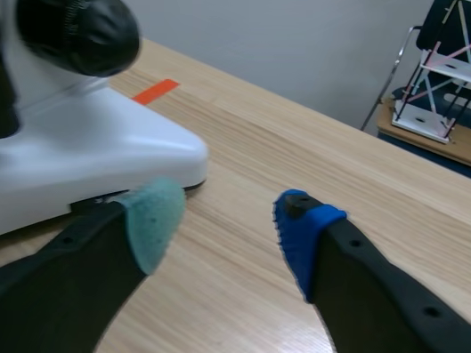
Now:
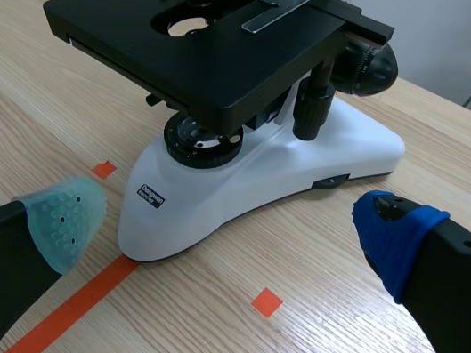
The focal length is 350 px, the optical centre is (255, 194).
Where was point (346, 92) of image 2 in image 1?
[76, 70]
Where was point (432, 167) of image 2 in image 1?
[261, 177]
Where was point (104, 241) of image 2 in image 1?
out of view
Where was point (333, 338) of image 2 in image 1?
out of view
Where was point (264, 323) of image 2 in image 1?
out of view
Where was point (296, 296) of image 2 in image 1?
out of view
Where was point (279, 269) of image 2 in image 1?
out of view
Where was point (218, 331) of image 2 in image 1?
out of view
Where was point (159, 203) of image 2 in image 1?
out of view
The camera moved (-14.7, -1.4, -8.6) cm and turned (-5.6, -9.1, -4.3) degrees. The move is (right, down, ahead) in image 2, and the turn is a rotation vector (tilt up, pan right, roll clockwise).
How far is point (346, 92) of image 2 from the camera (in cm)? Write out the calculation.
Same point in image 1: (76, 70)
Lens distortion: small
With the camera's turn undone = (76, 70) rotated by (5.6, 9.1, 4.3) degrees = (146, 28)
Disparity in x = 146 − 346 = -200 px
Pixels from centre = 146 − 255 = -109 px
Depth = (focal length × move right − pixels from centre × move ahead) / disparity = (350 × (-14.7) − (-109) × (-8.6)) / (-200) = (-5145 − 937.4) / (-200) = -6082.4 / (-200) = 30.4 cm
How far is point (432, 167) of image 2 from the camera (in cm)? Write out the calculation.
Same point in image 1: (261, 177)
Lens distortion: small
With the camera's turn undone = (261, 177) rotated by (5.6, 9.1, 4.3) degrees = (320, 144)
Disparity in x = 320 − 432 = -112 px
Pixels from centre = 320 − 255 = 65 px
Depth = (focal length × move right − pixels from centre × move ahead) / disparity = (350 × (-14.7) − 65 × (-8.6)) / (-112) = (-5145 − (-559)) / (-112) = -4586 / (-112) = 40.9 cm
